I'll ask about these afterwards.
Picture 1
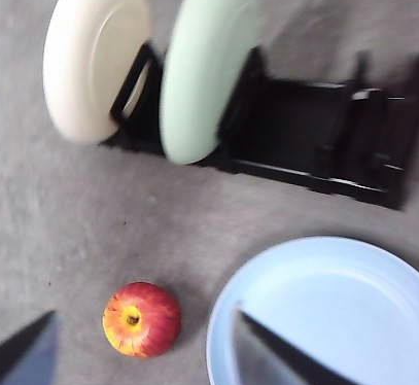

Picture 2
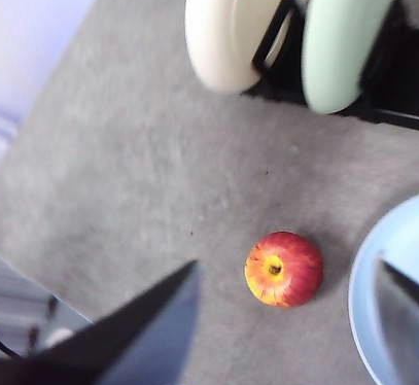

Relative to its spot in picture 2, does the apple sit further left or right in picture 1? left
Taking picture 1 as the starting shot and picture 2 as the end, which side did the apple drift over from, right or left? left
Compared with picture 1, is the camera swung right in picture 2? no
